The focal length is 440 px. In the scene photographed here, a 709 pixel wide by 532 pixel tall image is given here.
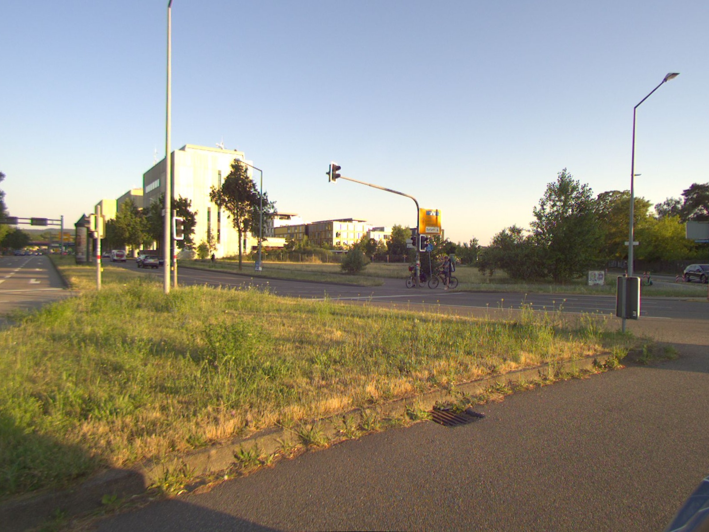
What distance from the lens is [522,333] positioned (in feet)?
25.1

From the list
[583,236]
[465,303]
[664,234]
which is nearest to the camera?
[465,303]

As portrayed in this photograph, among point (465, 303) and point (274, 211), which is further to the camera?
point (274, 211)

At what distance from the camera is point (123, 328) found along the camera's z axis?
7.55 m

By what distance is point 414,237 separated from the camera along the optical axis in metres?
25.9

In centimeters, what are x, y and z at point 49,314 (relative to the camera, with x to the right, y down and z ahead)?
(-559, 85, 821)

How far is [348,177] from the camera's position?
74.2 ft

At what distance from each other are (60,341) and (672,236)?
78.0 meters

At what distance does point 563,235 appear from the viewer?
29951 mm

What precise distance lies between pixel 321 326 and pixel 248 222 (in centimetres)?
4235

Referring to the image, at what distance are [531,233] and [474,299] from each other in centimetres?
1575

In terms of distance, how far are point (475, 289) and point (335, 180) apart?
931 cm

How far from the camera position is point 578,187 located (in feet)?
101

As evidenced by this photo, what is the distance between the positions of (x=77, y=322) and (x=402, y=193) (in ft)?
63.3

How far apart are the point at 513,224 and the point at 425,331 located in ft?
85.2

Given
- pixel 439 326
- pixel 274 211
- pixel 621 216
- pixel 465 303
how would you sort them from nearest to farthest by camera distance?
pixel 439 326, pixel 465 303, pixel 274 211, pixel 621 216

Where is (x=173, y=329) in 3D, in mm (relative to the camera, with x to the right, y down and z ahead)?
(-3078, 1031, 7551)

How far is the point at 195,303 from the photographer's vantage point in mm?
10739

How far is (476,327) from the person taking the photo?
7.90 metres

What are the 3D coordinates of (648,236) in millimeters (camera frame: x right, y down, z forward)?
(45386, -4335, 66681)

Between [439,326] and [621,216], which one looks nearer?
[439,326]

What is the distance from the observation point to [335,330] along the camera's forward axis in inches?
305
